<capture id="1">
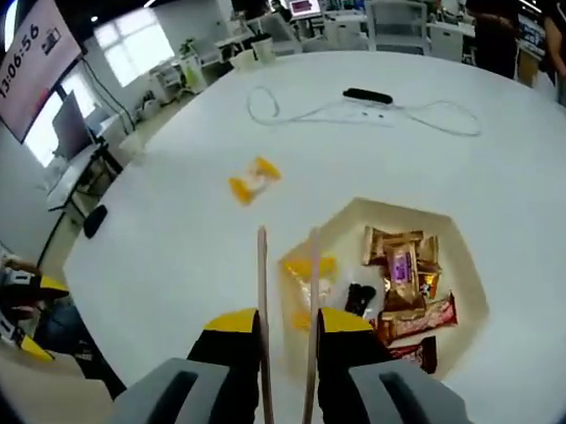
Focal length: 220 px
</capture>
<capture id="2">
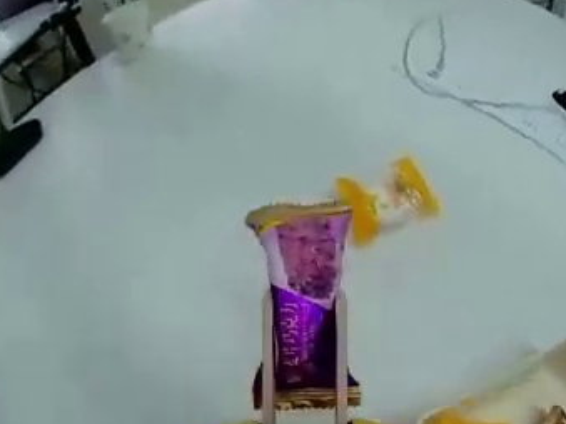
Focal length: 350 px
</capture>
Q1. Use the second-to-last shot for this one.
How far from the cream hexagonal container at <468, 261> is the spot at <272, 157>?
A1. about 0.33m

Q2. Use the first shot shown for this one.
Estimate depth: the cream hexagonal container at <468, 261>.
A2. about 0.16m

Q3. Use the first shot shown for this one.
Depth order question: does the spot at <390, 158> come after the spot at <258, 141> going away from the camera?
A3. nope

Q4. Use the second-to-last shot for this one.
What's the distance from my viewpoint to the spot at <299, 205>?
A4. about 0.30m

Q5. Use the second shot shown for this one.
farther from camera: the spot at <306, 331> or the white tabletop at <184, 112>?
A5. the white tabletop at <184, 112>

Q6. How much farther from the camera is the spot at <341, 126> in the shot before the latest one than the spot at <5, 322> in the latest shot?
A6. 0.14m

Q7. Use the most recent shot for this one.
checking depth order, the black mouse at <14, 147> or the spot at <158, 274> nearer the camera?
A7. the spot at <158, 274>

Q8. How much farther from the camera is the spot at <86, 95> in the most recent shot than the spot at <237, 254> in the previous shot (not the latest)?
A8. 0.16m

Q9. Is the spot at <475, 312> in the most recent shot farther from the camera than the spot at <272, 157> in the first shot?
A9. nope

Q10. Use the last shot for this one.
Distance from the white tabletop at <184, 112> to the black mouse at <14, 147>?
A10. about 0.25m

